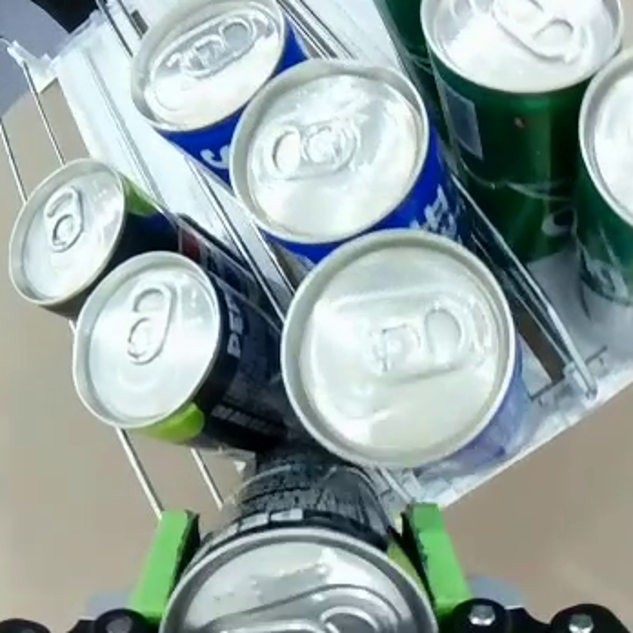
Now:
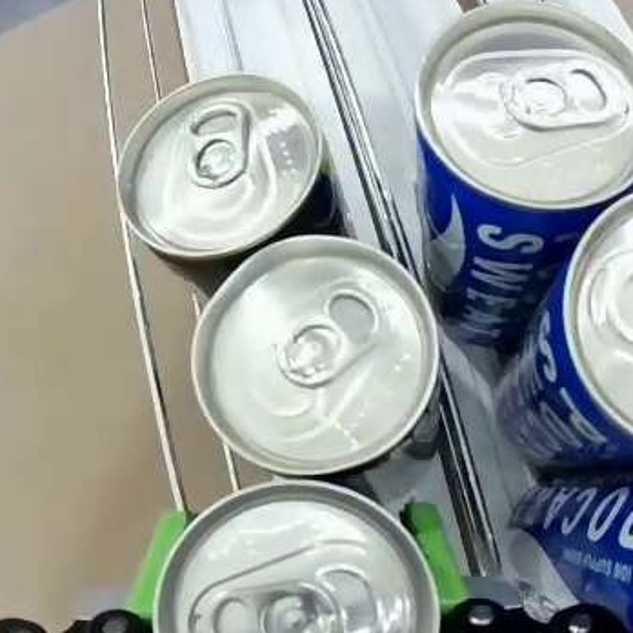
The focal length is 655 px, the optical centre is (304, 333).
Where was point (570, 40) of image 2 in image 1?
[227, 7]
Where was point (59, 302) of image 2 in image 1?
[37, 353]
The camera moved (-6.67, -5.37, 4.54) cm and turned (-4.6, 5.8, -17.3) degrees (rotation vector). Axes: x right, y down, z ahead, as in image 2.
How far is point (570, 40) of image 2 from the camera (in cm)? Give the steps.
Same point in image 1: (227, 7)
Lens distortion: too large to triangulate
Depth by eye ≈ 12.5 cm
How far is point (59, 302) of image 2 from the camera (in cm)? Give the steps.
Same point in image 1: (37, 353)
Lens distortion: too large to triangulate
Depth by eye ≈ 29.5 cm
